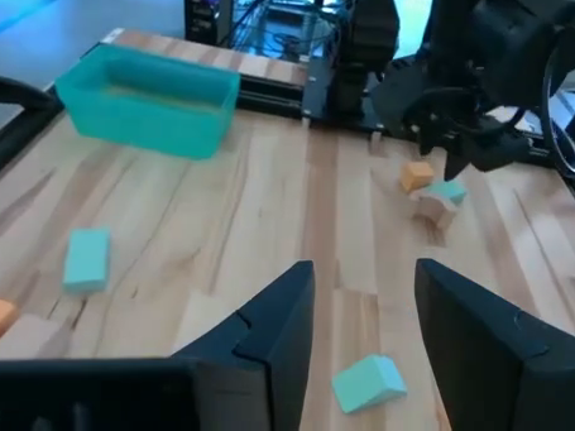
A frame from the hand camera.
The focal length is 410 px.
Q1. Of the two sideways gaps around the light blue block at [87, 253], is the gap to the left border the larger one?
A1. no

Q2. Suppose a camera move to centre the light blue block at [87, 253] is too small. Which side of centre will the light blue block at [87, 253] still be on, right or left?
A2. left

